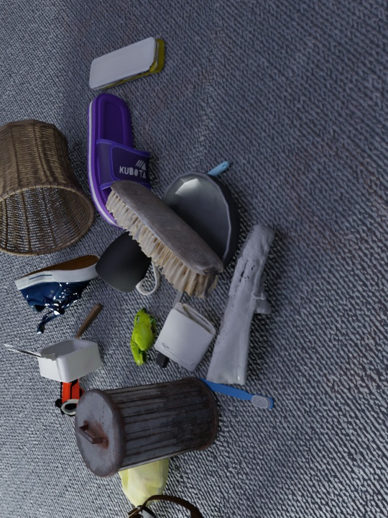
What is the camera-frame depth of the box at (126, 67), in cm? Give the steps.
Edge pixels: (89, 75), (164, 51)
Physical size across the view ≈ 15.1 cm
Size in pixels = √((164 − 89)² + (75 − 51)²) = 79 px
Focal length ≈ 660 px
Distance = focal length × physical size ÷ size in pixels = 660 × 15.1 ÷ 79 = 126.2 cm
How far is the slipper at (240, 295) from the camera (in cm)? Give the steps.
Edge pixels: (267, 225), (225, 384)
Physical size across the view ≈ 24.2 cm
Size in pixels = √((267 − 225)² + (384 − 225)²) = 164 px
Distance = focal length × physical size ÷ size in pixels = 660 × 24.2 ÷ 164 = 97.4 cm
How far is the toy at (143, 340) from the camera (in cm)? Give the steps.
Edge pixels: (147, 312), (137, 365)
Physical size across the view ≈ 9.7 cm
Size in pixels = √((147 − 137)² + (365 − 312)²) = 54 px
Distance = focal length × physical size ÷ size in pixels = 660 × 9.7 ÷ 54 = 118.6 cm
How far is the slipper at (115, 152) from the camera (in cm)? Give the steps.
Edge pixels: (112, 94), (116, 226)
Physical size across the view ≈ 24.1 cm
Size in pixels = √((116 − 112)² + (226 − 94)²) = 132 px
Distance = focal length × physical size ÷ size in pixels = 660 × 24.1 ÷ 132 = 120.5 cm
